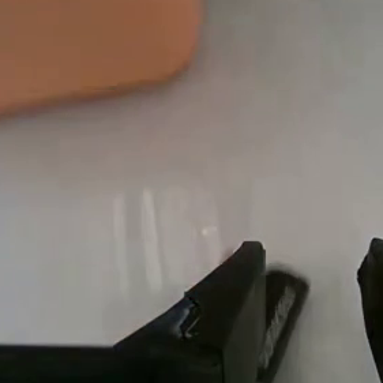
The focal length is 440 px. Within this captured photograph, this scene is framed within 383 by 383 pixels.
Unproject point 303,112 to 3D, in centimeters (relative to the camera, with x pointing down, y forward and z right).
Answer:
(-3.3, 17.7, 4.6)

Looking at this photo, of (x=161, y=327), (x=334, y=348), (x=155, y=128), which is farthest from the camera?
(x=155, y=128)

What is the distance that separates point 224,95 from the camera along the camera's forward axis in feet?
0.639

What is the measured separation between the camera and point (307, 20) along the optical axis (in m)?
0.208

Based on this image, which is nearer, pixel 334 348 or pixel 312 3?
pixel 334 348

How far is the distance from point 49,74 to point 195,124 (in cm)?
7.0

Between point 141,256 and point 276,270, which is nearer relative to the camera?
point 276,270

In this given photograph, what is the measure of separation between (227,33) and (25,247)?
0.134m

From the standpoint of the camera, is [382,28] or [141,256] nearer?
[141,256]

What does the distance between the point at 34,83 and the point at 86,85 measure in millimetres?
24

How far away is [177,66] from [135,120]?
31 mm

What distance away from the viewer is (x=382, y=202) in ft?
0.477

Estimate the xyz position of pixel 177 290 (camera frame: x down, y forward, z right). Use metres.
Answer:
(0.033, 0.151, -0.004)

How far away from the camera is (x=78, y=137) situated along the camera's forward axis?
0.676 ft

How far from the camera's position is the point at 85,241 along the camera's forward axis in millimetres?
173

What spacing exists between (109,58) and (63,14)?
2.5 cm

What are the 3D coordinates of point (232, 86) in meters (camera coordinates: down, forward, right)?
(-0.047, 0.197, 0.019)

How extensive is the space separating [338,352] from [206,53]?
149 millimetres

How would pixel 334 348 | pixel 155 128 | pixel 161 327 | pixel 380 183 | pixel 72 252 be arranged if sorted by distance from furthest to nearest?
pixel 155 128 > pixel 72 252 > pixel 380 183 > pixel 334 348 > pixel 161 327

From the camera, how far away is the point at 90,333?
0.499 feet

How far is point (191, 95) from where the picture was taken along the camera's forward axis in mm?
201

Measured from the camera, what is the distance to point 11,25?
0.189m

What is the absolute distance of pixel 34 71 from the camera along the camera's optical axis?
206mm
